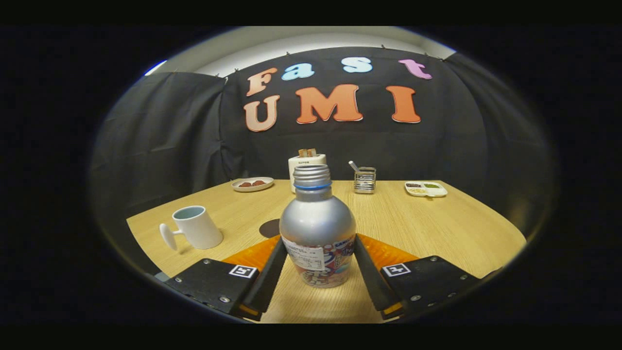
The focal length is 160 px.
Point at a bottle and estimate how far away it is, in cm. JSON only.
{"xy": [316, 224], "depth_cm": 10.9}
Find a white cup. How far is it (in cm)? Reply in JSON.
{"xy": [193, 220], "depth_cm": 19.9}
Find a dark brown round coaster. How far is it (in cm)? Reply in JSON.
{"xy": [268, 229], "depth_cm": 32.5}
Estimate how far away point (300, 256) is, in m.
0.118
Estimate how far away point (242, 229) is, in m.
0.321
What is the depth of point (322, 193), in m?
0.116
